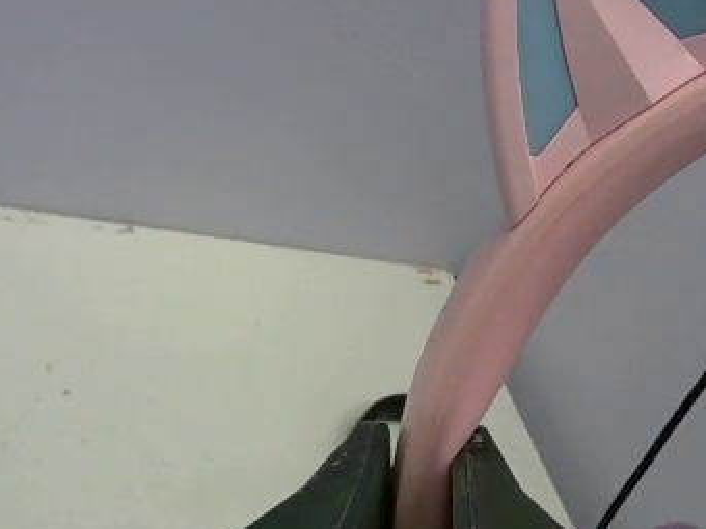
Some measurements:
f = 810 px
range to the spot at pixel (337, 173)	90.6 cm.
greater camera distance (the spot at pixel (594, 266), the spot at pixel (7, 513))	The spot at pixel (594, 266).
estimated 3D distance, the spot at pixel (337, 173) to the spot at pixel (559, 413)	40.2 cm.
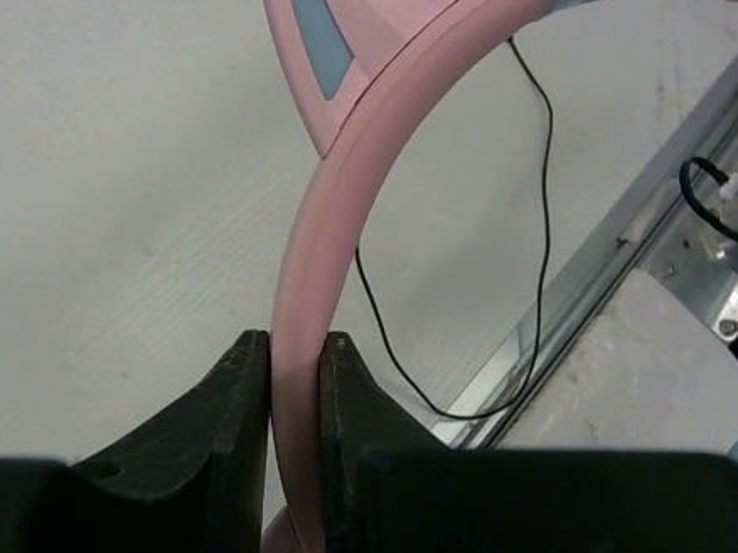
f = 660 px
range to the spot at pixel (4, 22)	41.6 cm.
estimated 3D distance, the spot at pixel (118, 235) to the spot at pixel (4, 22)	16.5 cm.
